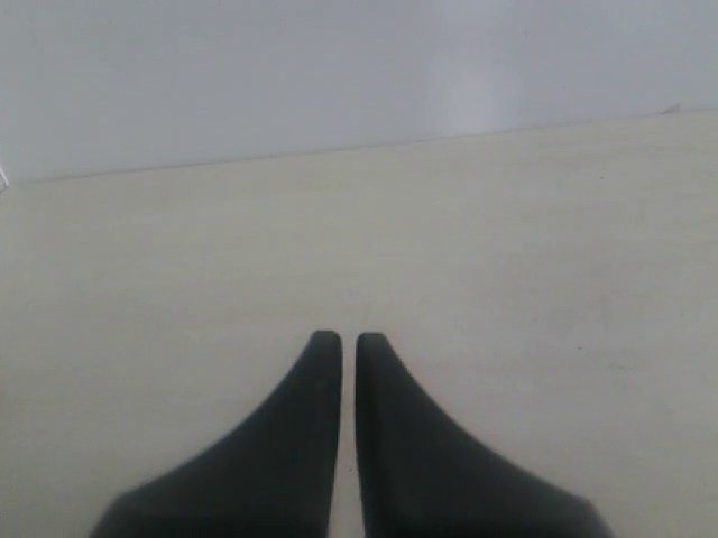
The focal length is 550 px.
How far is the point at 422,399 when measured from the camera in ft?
0.284

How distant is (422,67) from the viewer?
546 mm

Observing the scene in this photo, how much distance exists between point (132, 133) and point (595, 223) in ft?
1.494

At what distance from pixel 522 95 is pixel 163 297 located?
400 mm

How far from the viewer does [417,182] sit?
0.534 metres

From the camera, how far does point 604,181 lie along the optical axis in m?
0.496

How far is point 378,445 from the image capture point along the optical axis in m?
0.074

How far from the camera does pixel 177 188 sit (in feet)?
1.892

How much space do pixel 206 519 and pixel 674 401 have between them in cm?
32.0

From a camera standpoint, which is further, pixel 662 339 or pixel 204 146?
pixel 204 146

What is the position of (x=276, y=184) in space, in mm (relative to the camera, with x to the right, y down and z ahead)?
(-82, -61, 564)

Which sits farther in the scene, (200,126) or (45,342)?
(200,126)

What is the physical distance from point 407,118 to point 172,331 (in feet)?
1.062

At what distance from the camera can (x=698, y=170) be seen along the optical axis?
0.490m

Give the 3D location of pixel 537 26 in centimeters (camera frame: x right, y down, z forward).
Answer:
(17.3, -20.8, 53.1)

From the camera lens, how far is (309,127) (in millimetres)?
579

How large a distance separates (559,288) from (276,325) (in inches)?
7.87

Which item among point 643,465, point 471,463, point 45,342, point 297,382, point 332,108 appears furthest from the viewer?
point 332,108

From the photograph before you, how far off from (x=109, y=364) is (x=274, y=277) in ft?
0.426

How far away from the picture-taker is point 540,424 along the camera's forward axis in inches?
11.91

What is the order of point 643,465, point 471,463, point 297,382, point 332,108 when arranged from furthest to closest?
point 332,108 > point 643,465 > point 297,382 > point 471,463

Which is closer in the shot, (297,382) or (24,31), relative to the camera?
(297,382)

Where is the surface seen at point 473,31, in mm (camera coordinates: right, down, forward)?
(111, -202, 529)
